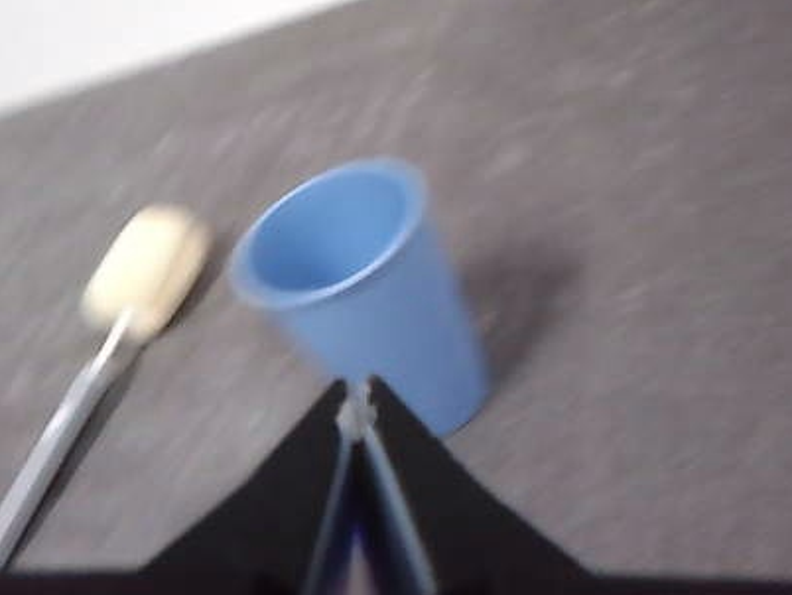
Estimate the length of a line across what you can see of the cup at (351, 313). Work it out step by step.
True span ~ 7.0 cm
Opposite edges: (290, 334), (454, 278)
Span in pixels = sqrt((454 - 290)**2 + (334 - 278)**2) = 173 px
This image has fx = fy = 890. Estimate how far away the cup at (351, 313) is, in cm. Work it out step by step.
Depth = focal length * true span / span in pixels = 890 * 7.0 / 173 = 36.0 cm
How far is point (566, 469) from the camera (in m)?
0.347
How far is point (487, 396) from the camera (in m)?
0.393
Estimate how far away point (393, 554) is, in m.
0.095
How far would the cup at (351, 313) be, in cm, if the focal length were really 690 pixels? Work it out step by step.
Depth = focal length * true span / span in pixels = 690 * 7.0 / 173 = 27.9 cm
